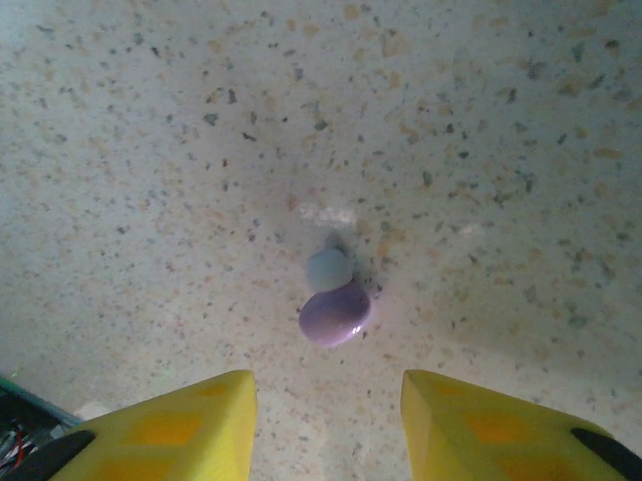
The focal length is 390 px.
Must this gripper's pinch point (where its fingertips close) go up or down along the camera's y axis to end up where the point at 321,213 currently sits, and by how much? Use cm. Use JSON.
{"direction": "up", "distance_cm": 4.2}

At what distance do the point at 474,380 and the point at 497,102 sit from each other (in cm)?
7.1

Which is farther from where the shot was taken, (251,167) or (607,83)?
(251,167)

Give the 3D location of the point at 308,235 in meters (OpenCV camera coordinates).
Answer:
(-0.004, -0.002, 0.105)

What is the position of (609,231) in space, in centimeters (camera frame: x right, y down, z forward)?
(5.3, -0.2, 7.1)

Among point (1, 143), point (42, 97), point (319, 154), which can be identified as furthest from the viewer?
point (1, 143)

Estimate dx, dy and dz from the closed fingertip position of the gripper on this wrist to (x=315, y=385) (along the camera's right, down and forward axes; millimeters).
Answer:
(-4, 15, 45)

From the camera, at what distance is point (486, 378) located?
4.00 inches

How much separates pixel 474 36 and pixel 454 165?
0.023 meters

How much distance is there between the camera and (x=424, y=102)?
0.075 meters

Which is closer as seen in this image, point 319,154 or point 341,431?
point 319,154

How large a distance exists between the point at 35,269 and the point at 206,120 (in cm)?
16.3

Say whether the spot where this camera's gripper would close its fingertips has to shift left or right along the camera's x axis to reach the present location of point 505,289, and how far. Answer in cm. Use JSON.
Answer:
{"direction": "right", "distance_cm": 3.9}

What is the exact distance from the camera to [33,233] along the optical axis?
183 mm

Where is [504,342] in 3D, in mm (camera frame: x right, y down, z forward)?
(44, 23, 94)

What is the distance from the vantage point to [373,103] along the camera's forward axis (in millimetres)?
79

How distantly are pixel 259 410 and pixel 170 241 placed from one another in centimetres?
8.3

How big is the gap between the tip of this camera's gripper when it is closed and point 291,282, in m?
0.035

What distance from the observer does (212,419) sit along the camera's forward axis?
6.7 cm

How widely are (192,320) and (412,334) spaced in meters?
0.091

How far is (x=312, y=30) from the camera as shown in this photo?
78 mm

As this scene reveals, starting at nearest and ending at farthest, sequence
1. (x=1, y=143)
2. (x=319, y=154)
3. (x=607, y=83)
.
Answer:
(x=607, y=83) → (x=319, y=154) → (x=1, y=143)

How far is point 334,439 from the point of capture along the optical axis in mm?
150

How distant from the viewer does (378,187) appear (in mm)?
89

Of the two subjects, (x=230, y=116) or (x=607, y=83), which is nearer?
(x=607, y=83)

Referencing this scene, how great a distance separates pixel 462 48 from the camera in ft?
0.222

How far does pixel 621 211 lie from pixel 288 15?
7.3 centimetres
